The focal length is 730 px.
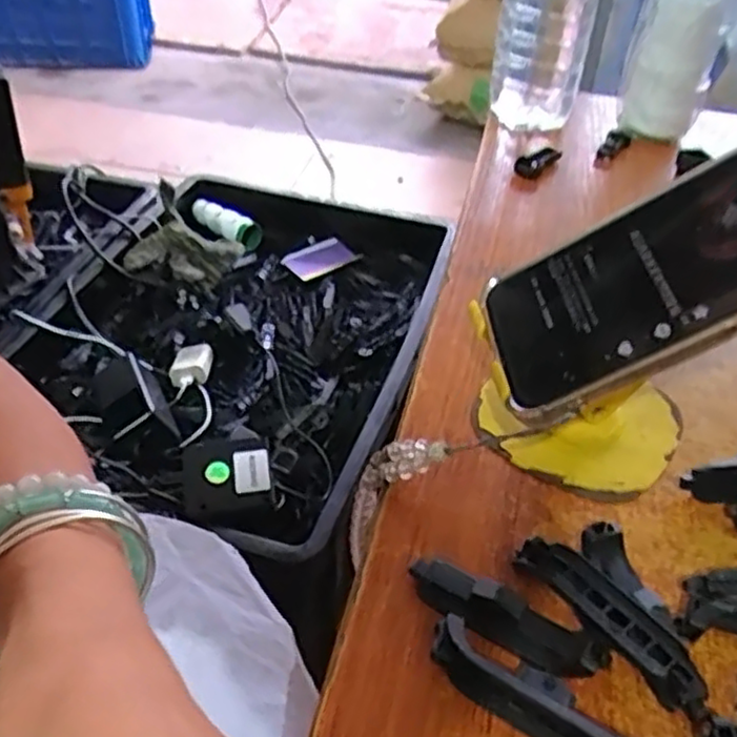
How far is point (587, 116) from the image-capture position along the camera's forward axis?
607 mm

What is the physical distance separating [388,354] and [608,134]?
39.7cm

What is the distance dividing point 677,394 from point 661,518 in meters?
0.086

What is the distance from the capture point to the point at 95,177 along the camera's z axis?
1113mm

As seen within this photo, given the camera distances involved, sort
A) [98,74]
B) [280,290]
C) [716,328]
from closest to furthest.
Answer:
[716,328] → [280,290] → [98,74]

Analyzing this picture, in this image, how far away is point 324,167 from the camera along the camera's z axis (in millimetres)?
1836

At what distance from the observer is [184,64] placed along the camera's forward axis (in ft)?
7.876

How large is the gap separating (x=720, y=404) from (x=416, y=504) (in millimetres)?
169

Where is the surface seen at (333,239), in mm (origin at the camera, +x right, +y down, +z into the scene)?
(-48, -183, 1057)

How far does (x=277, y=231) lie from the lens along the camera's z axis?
1.083 meters

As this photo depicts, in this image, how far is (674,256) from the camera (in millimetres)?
280

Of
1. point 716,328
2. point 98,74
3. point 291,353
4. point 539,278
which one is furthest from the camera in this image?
point 98,74

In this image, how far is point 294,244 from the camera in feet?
3.549

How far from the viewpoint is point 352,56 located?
2519 mm

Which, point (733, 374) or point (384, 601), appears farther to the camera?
point (733, 374)

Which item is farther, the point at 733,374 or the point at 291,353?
the point at 291,353

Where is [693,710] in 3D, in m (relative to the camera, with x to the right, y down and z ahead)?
(0.109, 0.115, 0.233)

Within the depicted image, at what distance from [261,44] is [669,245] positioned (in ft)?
7.807

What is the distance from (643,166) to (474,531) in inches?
14.75

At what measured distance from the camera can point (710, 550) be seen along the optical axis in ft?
0.952

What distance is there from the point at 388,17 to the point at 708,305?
249.9 centimetres

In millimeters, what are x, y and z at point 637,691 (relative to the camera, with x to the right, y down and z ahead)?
(94, 113, 243)
